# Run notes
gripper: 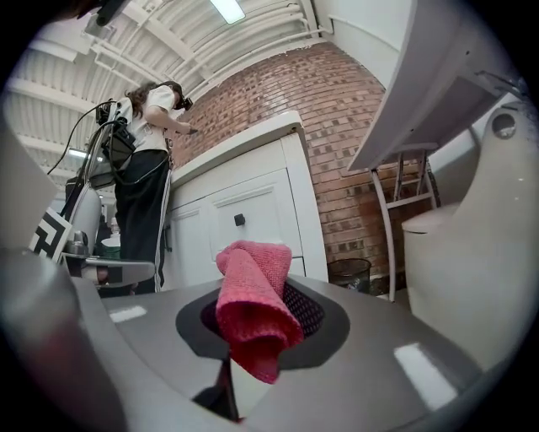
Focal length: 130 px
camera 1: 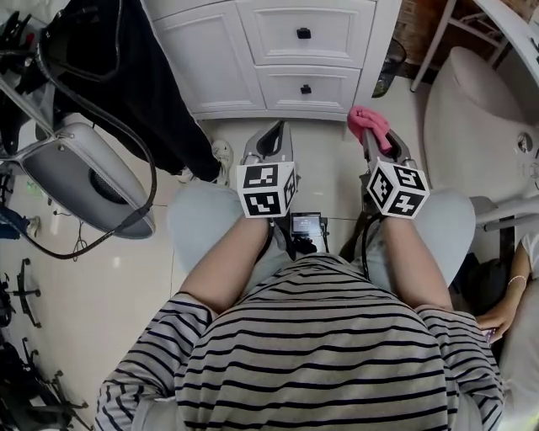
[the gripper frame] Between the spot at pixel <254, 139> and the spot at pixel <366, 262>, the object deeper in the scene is the spot at pixel <366, 262>.
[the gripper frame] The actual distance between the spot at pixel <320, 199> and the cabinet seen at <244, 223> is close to 0.558 m.
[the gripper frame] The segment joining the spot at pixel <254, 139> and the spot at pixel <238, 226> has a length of 0.253 m.
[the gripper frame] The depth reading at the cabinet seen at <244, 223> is 0.358 m.
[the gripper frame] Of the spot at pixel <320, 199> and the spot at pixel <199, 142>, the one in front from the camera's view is the spot at pixel <320, 199>.
